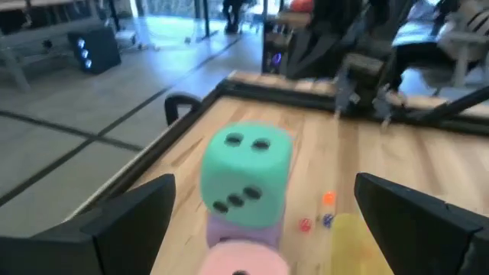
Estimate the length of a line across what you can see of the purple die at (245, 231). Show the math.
Real size ≈ 8.2 cm
Edges: (206, 230), (281, 232)
Size in pixels = √((281 − 206)² + (232 − 230)²) = 75 px
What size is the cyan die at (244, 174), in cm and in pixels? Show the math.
Real size ≈ 10.6 cm
Edges: (237, 224), (252, 123)
Size in pixels = √((252 − 237)² + (224 − 123)²) = 102 px
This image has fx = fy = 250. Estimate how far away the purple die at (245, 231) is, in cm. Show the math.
Distance from the camera = focal length × real size ÷ size in pixels = 250 × 8.2 ÷ 75 = 27.3 cm
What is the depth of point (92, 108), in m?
2.458
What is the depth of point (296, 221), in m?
0.358
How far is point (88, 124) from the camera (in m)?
2.202
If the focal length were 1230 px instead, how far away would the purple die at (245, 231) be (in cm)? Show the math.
Distance from the camera = focal length × real size ÷ size in pixels = 1230 × 8.2 ÷ 75 = 134.5 cm
